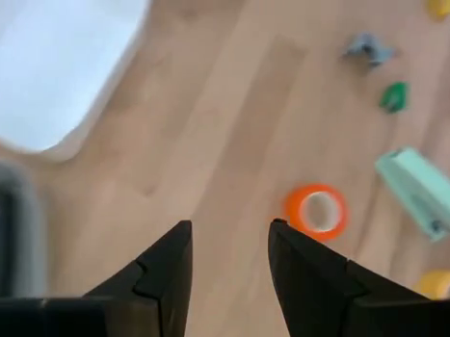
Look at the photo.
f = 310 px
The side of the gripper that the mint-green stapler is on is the right.
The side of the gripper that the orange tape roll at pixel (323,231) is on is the right.
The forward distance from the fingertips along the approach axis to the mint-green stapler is 8 in.
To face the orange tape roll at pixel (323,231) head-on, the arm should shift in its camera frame down.
